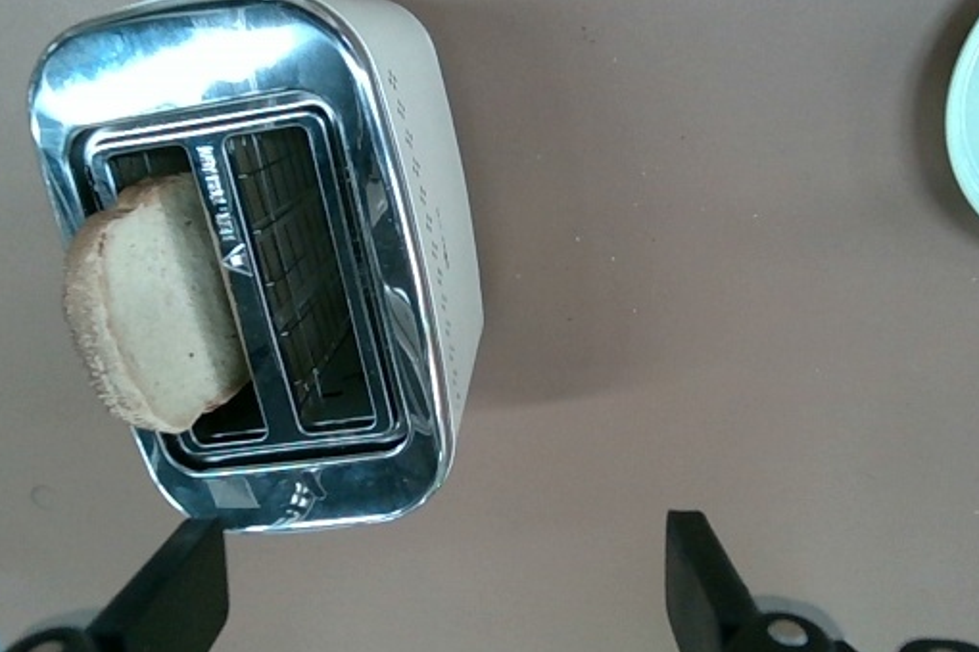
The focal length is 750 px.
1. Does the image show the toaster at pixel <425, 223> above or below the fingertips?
Above.
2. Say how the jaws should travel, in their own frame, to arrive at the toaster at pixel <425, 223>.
0.022 meters left / 0.059 meters up / 0.176 meters forward.
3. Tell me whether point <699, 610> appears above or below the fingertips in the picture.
Below.
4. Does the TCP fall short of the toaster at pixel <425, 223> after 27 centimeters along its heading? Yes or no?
No.
